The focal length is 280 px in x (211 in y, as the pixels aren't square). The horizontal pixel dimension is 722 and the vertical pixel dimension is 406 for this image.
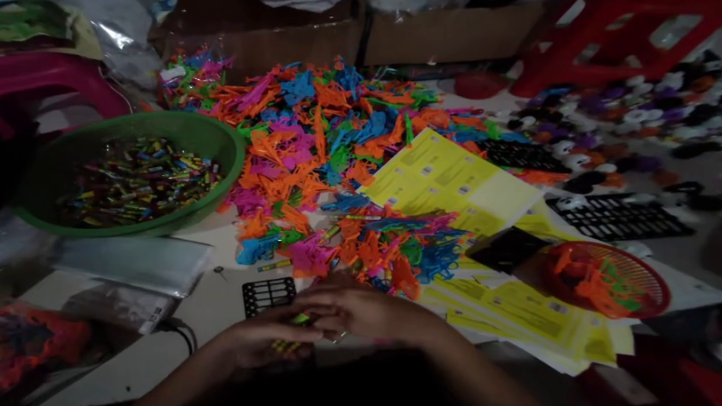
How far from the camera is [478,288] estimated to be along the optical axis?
0.485m

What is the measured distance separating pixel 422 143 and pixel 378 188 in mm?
136

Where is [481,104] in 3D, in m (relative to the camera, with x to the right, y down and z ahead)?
(0.316, -0.360, 0.934)

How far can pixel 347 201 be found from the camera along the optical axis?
528mm

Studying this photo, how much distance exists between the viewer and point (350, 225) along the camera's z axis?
1.597 ft

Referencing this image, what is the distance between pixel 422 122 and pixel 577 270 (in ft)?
1.331

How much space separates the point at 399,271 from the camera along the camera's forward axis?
427 millimetres

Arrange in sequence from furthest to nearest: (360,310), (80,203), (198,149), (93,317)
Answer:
(198,149) → (80,203) → (93,317) → (360,310)

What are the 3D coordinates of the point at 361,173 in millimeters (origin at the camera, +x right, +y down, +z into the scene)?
(-4, -74, 569)

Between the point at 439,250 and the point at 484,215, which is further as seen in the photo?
the point at 484,215

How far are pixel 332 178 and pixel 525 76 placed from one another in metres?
0.743

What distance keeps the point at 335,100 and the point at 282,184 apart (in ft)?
0.744

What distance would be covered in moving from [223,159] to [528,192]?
22.78 inches

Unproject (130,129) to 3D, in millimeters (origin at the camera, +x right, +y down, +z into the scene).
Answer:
(-514, -227, 538)

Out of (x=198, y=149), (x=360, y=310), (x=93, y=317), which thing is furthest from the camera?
(x=198, y=149)

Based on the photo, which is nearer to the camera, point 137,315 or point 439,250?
point 137,315

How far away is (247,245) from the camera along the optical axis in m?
0.442

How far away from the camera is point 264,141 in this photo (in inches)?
19.44

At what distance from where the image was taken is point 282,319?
12.17 inches

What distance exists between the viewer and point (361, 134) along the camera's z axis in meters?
0.547

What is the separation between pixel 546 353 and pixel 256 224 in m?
0.485

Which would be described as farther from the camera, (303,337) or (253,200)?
(253,200)

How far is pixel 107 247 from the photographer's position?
0.399 metres
